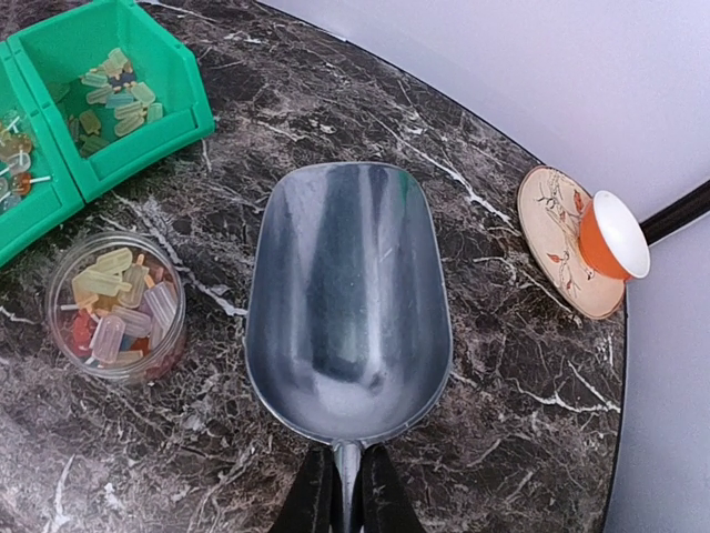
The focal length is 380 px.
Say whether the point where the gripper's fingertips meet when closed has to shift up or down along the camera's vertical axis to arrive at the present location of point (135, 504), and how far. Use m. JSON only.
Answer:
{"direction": "down", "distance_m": 0.101}

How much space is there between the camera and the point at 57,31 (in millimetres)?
225

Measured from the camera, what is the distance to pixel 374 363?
105mm

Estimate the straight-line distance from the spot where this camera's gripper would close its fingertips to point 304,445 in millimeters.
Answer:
166

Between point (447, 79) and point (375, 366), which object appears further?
point (447, 79)

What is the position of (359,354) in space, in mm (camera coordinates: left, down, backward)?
(-4, 25, -107)

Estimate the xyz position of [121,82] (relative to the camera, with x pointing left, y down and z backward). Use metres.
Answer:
(0.219, -0.181, -0.299)

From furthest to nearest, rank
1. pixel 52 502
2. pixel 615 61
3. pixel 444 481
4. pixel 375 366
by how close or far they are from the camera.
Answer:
1. pixel 615 61
2. pixel 444 481
3. pixel 52 502
4. pixel 375 366

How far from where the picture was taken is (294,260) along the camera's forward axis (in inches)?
4.83

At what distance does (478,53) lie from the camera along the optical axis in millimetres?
416

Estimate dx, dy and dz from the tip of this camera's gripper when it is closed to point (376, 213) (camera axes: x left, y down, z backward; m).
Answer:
(-0.011, -0.070, -0.036)

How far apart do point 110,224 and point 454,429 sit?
1.036 feet

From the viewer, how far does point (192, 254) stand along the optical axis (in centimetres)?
26.8

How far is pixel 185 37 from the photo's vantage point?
0.36m

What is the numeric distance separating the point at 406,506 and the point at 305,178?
113 mm

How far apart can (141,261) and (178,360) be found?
72mm

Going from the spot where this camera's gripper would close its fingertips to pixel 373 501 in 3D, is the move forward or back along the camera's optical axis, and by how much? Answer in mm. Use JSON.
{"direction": "back", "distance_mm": 27}

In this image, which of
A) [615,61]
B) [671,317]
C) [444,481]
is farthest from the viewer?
[671,317]

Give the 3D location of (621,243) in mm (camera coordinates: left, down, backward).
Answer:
(-347, -29, -389)

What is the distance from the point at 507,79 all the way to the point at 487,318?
0.32 meters

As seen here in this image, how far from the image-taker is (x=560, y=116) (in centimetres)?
43.6

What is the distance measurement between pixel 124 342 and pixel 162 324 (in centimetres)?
2.5

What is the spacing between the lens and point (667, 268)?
450 millimetres

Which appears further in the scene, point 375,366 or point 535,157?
point 535,157

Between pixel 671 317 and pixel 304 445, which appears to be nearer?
pixel 304 445

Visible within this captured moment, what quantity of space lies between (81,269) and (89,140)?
146 mm

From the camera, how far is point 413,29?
16.56 inches
